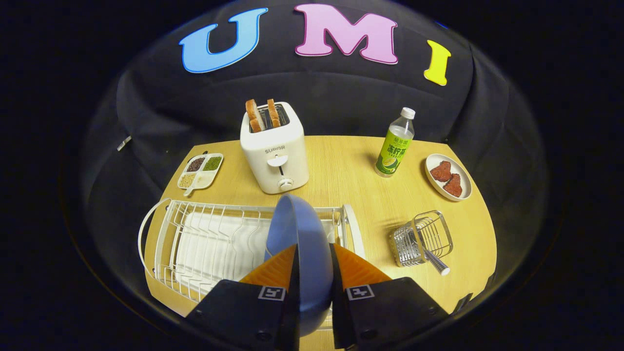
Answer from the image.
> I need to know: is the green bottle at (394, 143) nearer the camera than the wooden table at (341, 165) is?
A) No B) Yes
B) Yes
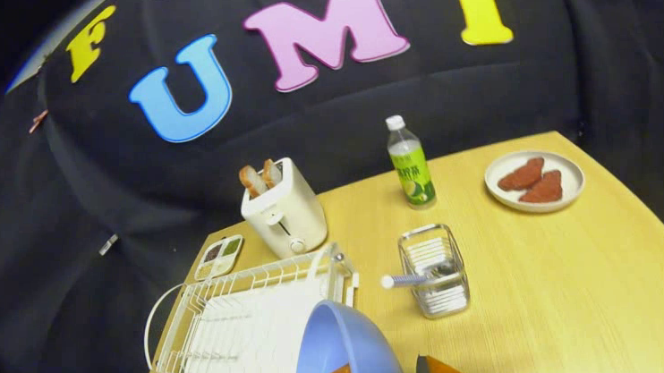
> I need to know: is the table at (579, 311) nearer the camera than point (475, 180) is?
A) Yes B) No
A) Yes
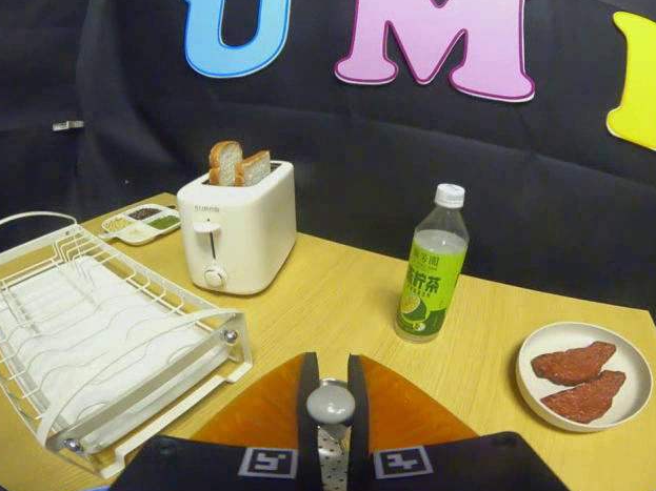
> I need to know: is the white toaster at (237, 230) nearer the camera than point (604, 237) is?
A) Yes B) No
A) Yes
